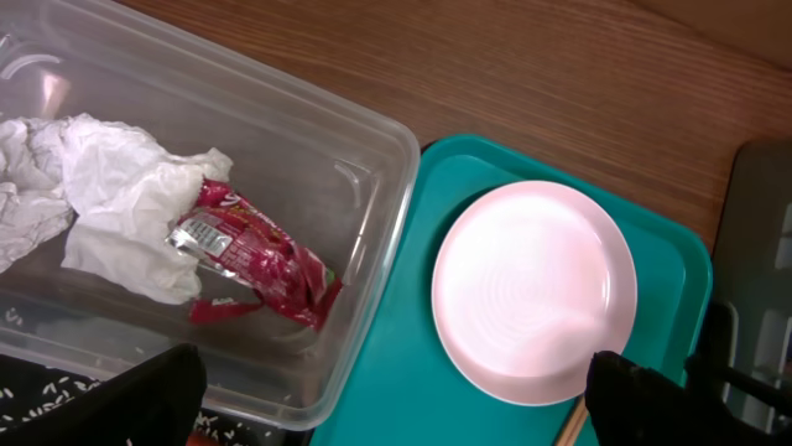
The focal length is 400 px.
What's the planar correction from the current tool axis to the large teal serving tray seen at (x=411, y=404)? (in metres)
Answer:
0.012 m to the right, 0.208 m down
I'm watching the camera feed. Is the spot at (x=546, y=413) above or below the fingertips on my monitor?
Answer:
below
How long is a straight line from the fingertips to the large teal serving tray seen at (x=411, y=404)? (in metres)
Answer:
about 0.264 m
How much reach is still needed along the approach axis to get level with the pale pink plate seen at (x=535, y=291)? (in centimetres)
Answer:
about 22.0 cm
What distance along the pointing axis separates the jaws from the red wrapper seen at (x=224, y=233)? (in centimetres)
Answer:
about 15.1 cm
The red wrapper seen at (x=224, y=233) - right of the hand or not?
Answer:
no
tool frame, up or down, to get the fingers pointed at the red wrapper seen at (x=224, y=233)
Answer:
down
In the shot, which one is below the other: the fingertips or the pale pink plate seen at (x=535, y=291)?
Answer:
the fingertips
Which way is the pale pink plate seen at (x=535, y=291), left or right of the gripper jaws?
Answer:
right
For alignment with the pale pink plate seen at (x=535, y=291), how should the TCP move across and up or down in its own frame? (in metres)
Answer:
0.121 m to the right, 0.136 m down
